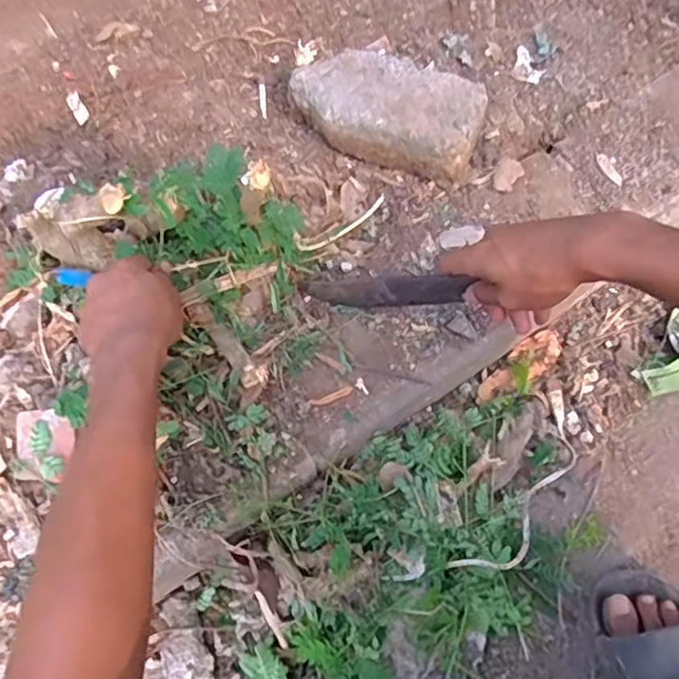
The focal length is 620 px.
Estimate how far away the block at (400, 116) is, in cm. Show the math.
Endpoints: (288, 82), (479, 136)
Real span ≈ 21.3 cm
Apparent span = sqrt((479 - 288)^2 + (136 - 82)^2) = 198 px
Depth = focal length * real span / apparent span = 620 * 21.3 / 198 = 66.7 cm
